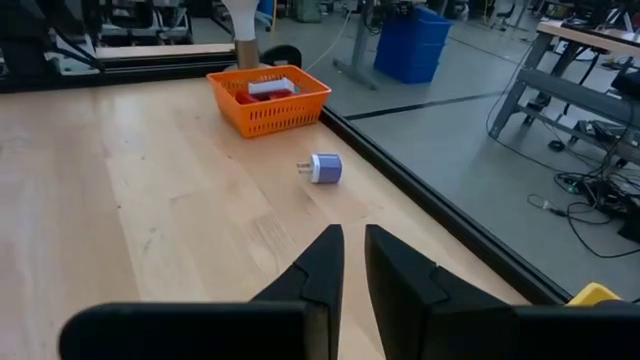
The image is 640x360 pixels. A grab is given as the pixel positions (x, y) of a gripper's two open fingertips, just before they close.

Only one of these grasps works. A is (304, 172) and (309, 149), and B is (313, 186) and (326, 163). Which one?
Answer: B

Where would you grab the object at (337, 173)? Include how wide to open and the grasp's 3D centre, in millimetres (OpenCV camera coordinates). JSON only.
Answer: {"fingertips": [[287, 162], [351, 182]], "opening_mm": 84, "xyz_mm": [-4, -11, 404]}

